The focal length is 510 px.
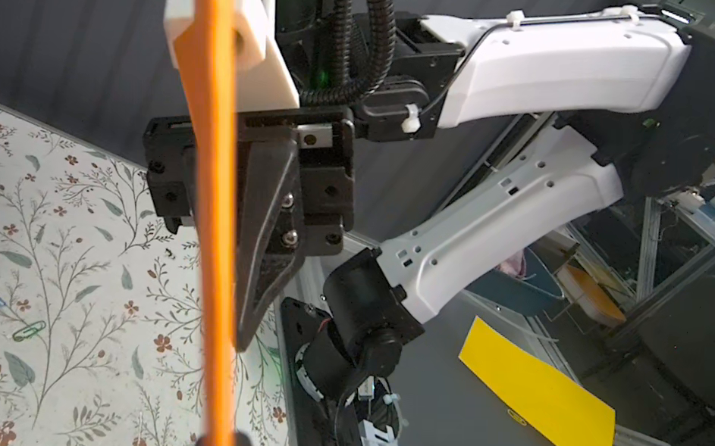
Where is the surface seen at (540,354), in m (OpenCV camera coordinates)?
(0.278, 0.195, 0.968)

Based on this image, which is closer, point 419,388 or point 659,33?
point 659,33

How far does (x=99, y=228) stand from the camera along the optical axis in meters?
0.517

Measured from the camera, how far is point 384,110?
320mm

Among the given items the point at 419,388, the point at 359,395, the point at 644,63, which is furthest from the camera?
the point at 419,388

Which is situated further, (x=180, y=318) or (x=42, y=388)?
(x=180, y=318)

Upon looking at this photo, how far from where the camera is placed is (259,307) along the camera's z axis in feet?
0.700

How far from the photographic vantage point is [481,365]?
2.671 feet

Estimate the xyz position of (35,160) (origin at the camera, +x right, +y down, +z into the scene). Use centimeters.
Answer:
(-37.3, -6.6, 52.1)

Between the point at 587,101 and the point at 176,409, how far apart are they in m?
0.396

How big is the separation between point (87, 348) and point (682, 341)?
2.771 metres

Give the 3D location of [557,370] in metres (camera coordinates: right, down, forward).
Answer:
(0.299, 0.215, 0.961)

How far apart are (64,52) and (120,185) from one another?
18.8 cm

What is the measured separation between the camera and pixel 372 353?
0.511m

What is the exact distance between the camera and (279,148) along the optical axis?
8.95 inches

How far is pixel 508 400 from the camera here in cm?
79.1

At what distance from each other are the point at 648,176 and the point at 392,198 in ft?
1.390

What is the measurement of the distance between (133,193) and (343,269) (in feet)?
0.903

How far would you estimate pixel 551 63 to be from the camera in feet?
1.261

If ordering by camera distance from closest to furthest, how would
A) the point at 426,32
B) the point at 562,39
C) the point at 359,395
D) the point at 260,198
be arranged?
the point at 260,198
the point at 426,32
the point at 562,39
the point at 359,395

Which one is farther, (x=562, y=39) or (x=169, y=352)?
(x=169, y=352)

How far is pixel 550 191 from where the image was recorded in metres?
0.486

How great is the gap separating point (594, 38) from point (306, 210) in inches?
10.15
